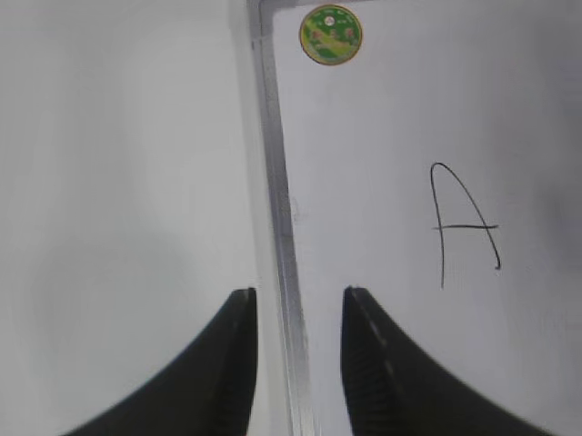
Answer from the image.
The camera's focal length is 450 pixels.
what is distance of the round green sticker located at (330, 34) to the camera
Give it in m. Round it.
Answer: about 0.39 metres
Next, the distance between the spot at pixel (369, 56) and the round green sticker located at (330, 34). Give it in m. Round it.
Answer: about 0.04 metres
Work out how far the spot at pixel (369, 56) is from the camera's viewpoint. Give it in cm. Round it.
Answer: about 39 centimetres
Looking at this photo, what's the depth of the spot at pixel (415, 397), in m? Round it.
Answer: about 0.07 metres
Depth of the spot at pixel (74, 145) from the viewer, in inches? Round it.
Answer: about 15 inches
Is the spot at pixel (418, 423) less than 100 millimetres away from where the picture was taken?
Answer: yep
